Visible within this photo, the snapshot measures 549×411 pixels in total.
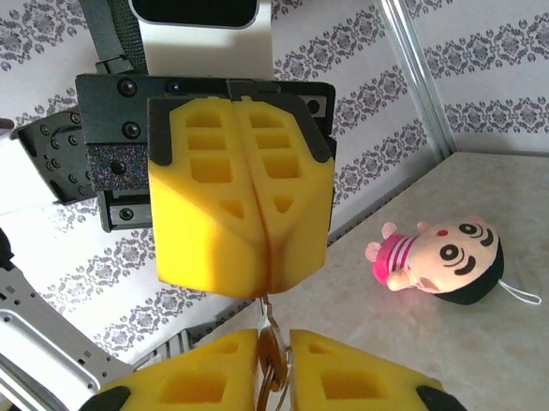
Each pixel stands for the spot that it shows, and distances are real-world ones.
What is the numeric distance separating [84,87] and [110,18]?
89 mm

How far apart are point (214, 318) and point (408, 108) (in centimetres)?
64.8

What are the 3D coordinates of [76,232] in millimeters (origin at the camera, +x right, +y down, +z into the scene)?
(-366, 50, 674)

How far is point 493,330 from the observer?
1.398 feet

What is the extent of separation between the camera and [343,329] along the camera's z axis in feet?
1.803

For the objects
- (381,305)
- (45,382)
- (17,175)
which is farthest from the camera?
(381,305)

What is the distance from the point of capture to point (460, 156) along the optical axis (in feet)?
2.674

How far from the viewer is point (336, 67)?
775 mm

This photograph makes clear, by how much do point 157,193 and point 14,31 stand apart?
693mm

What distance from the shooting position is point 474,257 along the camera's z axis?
17.16 inches

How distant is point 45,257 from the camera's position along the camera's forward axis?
665 mm

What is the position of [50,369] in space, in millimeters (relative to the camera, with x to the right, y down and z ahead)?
(-230, 168, 372)

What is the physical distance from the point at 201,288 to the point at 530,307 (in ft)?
1.542

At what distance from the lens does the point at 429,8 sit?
715 mm

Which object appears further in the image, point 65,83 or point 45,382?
point 65,83

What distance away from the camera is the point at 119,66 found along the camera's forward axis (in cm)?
19.9

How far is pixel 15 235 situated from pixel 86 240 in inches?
4.52

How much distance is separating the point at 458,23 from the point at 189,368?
31.34 inches

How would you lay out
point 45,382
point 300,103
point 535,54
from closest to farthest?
point 300,103 < point 45,382 < point 535,54

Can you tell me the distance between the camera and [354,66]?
2.583ft

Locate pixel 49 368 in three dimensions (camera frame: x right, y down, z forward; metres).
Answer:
(-0.231, 0.167, 0.371)

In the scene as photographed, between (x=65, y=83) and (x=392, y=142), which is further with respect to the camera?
(x=392, y=142)

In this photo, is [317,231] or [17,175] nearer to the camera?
[317,231]
